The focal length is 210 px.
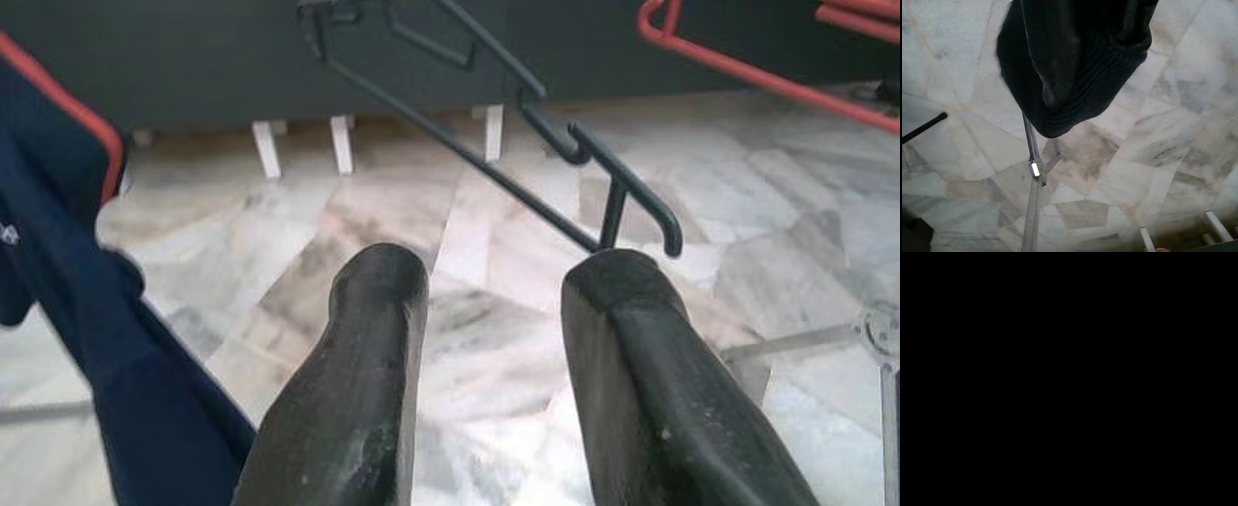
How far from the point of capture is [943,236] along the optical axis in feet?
3.462

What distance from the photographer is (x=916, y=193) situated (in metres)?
0.910

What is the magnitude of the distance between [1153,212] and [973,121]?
990 mm

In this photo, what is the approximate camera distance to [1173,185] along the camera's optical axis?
0.997 m

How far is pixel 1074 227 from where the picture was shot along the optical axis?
1105 millimetres

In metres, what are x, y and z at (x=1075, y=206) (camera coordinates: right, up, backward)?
(0.025, -0.392, -1.019)

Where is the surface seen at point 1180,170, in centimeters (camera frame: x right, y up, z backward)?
(50.2, -19.9, -94.6)

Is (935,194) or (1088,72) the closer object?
(1088,72)

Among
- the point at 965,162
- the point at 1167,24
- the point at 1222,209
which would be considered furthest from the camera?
the point at 1222,209

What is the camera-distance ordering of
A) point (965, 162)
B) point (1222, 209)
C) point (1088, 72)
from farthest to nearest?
point (1222, 209), point (965, 162), point (1088, 72)

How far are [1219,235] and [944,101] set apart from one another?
1355 millimetres

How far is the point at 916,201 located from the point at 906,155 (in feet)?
0.838

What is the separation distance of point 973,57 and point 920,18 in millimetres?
159

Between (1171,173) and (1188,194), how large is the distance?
0.204 meters

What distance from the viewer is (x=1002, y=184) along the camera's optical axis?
3.023ft

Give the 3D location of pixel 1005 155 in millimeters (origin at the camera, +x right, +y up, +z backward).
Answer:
(-263, -116, -843)

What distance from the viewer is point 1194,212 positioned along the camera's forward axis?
3.698ft

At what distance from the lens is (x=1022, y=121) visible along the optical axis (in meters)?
0.765

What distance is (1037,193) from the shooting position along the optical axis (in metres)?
0.390

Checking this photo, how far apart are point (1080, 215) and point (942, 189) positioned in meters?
0.661

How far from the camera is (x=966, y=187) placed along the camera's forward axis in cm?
91.8

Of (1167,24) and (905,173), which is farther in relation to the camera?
(905,173)

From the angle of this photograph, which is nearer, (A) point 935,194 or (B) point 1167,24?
(B) point 1167,24
